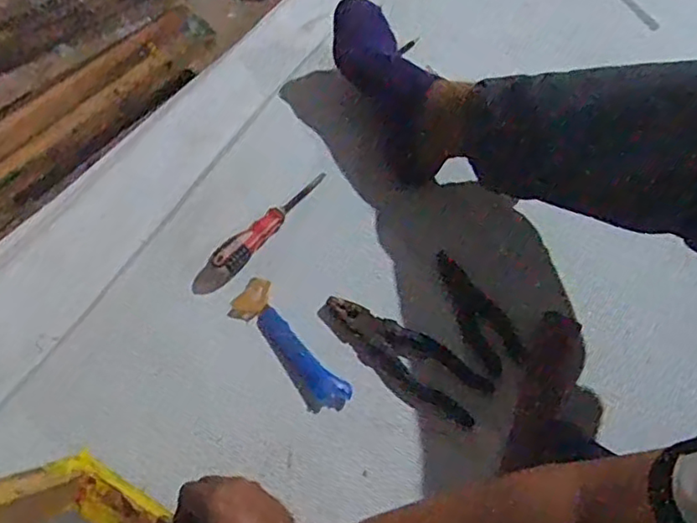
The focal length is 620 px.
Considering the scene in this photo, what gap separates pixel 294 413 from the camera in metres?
0.645

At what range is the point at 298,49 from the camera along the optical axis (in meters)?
0.865

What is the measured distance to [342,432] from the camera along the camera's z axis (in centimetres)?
63.3

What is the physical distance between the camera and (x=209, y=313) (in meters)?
0.694

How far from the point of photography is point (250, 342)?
2.215ft

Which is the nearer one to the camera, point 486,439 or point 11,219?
point 486,439

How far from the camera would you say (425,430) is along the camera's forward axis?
62.6cm

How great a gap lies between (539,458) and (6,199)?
68.9 centimetres

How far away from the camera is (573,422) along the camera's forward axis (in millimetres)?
617

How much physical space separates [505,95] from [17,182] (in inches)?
23.29

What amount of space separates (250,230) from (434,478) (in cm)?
32.4

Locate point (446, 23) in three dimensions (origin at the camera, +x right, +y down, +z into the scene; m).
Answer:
(0.140, -0.340, 0.889)

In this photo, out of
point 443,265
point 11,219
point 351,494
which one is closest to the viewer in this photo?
point 351,494

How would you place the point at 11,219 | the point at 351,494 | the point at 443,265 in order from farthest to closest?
the point at 11,219
the point at 443,265
the point at 351,494

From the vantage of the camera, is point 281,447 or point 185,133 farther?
point 185,133

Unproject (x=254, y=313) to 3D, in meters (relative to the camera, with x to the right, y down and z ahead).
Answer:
(-0.103, 0.056, 0.680)

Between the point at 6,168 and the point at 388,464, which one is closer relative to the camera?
the point at 388,464

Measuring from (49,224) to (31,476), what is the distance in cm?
38.5

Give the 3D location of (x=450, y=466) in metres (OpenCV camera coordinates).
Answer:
(0.100, 0.202, 0.613)

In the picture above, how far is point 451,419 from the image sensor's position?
0.628m

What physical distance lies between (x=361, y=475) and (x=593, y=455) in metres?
0.224

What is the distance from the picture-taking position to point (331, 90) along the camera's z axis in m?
0.780

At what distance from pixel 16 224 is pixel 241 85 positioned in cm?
34.1
